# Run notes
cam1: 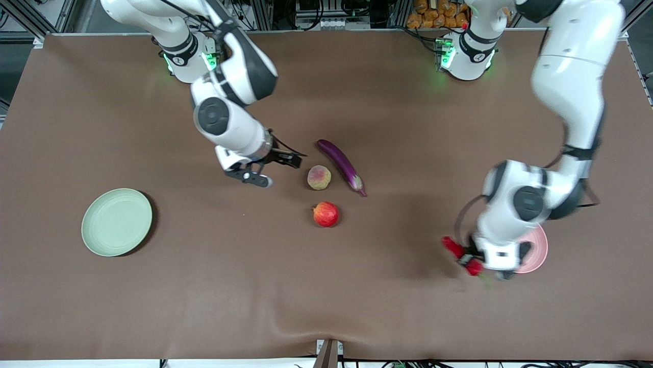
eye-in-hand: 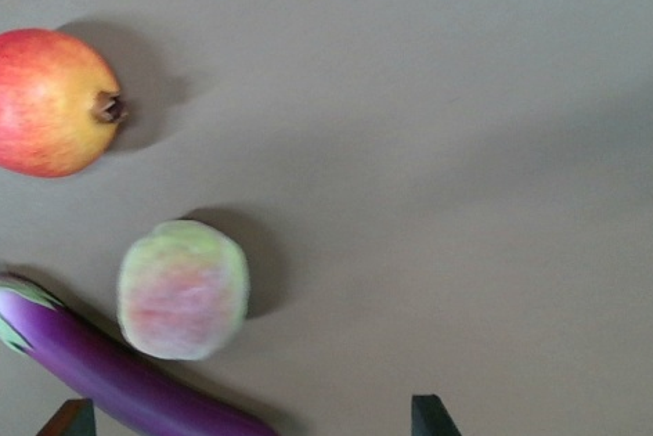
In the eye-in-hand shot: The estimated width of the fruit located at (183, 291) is 7.3 cm.
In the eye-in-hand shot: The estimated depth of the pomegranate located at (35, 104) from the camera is 24.6 cm.
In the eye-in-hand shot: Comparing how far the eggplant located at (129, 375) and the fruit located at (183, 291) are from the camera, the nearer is the fruit.
